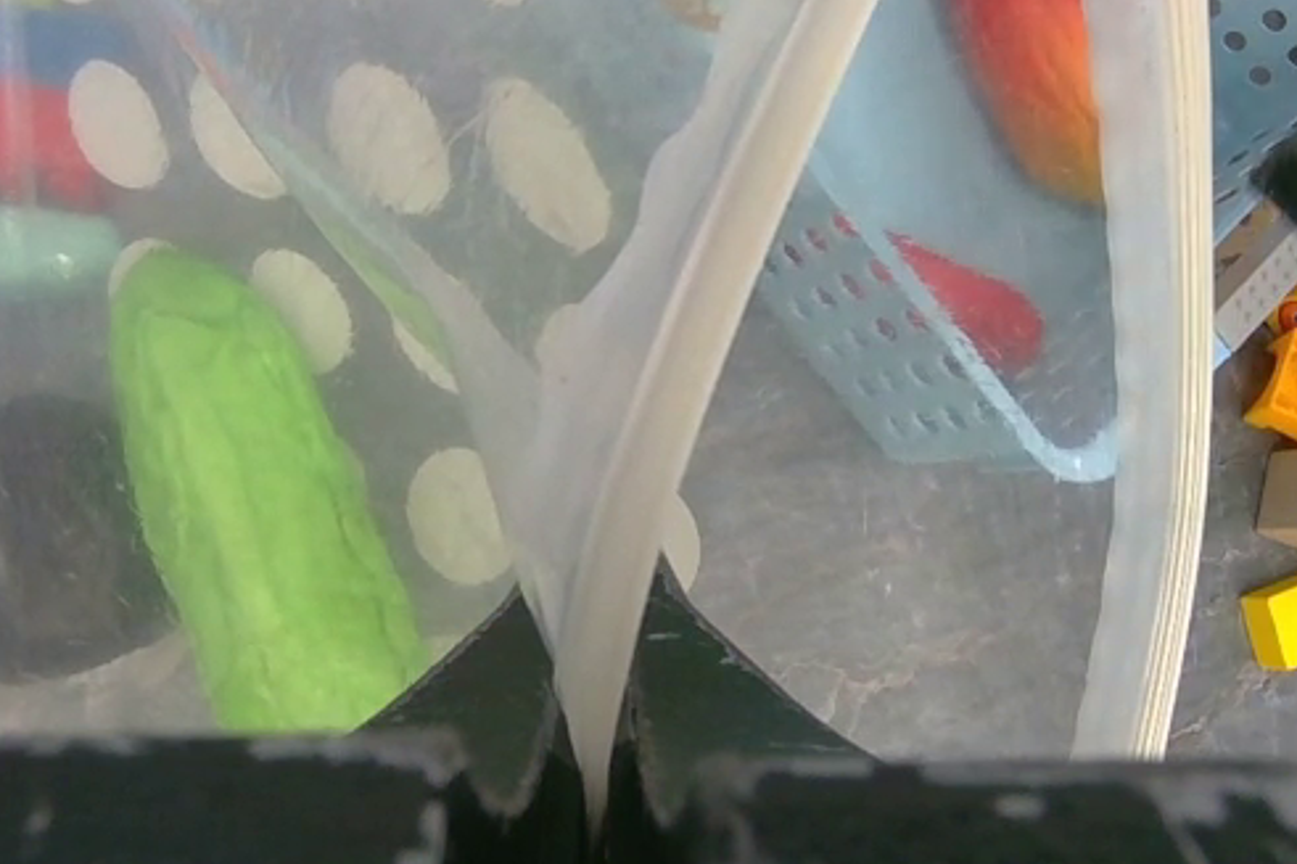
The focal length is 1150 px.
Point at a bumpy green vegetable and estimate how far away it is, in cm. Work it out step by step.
Location: (265, 542)
Edges: (145, 531), (347, 452)
Apparent size = sqrt((347 - 145)**2 + (531 - 452)**2) = 217 px
Physical size ~ 4.4 cm
Distance = focal length * physical size / apparent size = 1150 * 4.4 / 217 = 23.3 cm
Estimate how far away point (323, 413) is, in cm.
22.7
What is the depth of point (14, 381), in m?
0.269
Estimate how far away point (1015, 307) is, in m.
0.342
